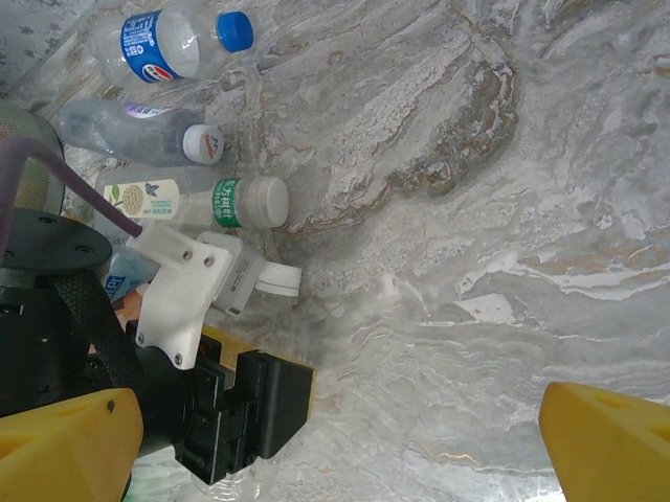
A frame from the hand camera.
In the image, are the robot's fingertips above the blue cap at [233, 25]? no
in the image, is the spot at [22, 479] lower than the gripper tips yes
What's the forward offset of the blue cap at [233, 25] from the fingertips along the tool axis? 318 mm
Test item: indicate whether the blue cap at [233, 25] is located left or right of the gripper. left
